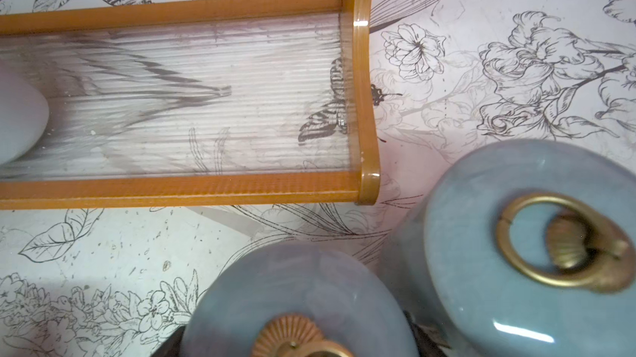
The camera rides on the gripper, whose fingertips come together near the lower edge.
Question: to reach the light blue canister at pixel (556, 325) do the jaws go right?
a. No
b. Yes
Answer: b

